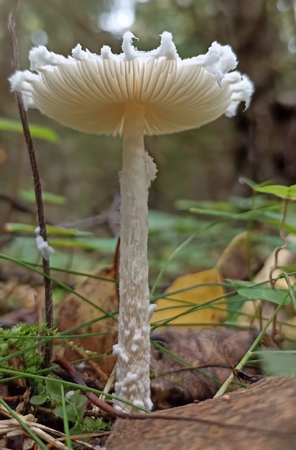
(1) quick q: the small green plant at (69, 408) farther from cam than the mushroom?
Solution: No.
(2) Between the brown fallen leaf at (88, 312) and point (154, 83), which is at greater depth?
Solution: The brown fallen leaf at (88, 312).
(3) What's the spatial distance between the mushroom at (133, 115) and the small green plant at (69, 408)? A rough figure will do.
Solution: 101 mm.
